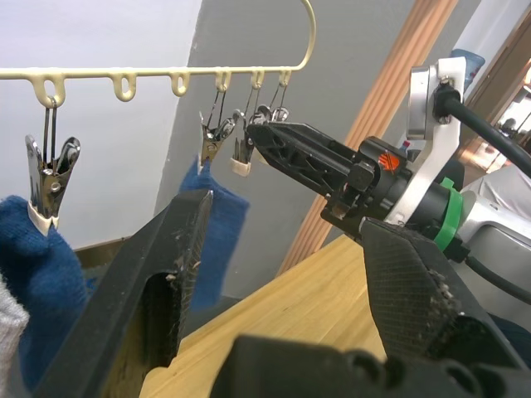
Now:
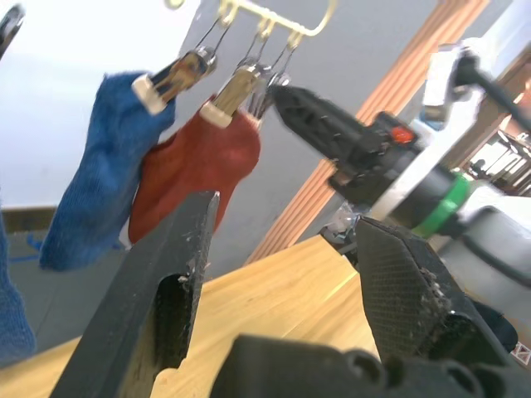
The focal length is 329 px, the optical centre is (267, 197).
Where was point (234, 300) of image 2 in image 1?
[271, 311]
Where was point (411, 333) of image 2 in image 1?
on the gripper
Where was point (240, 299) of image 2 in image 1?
[276, 309]
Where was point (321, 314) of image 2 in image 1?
[355, 312]
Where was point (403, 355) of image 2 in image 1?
on the gripper
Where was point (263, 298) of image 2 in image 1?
[298, 305]
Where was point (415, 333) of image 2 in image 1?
on the gripper
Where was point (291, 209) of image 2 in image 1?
[312, 215]
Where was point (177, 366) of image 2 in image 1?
on the gripper
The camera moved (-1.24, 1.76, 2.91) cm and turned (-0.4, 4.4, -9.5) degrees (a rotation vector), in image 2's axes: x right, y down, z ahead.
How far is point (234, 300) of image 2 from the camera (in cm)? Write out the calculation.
Same point in image 1: (271, 311)
Lens distortion: small
Corrected for the turn = (271, 311) rotated by (0.4, -4.4, 9.5) degrees = (227, 306)
Shift in x = 227 - 234 = -7 px, too small to triangulate
Estimated depth ≈ 41.6 cm
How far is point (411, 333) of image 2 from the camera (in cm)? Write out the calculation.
Same point in image 1: it moves with the camera, so can't triangulate
Estimated depth ≈ 6.8 cm
